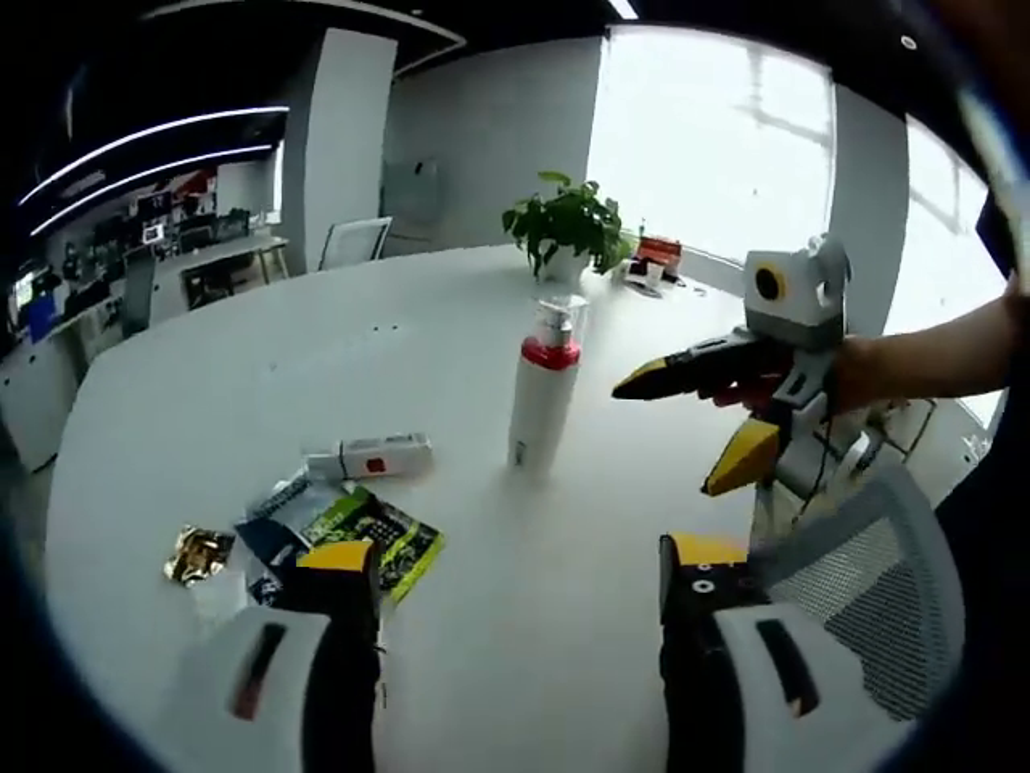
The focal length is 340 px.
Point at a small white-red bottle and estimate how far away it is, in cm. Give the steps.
Location: (549, 363)
Edges: (517, 377), (574, 388)
Size in pixels = sqrt((574 - 517)^2 + (388 - 377)^2) = 58 px
Physical size: about 4.5 cm
Depth = focal length * physical size / size in pixels = 340 * 4.5 / 58 = 26.4 cm
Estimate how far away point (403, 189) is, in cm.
302.6
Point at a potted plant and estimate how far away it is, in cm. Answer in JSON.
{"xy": [570, 229], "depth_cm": 87.2}
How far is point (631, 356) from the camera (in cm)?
59.2
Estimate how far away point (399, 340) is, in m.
0.532
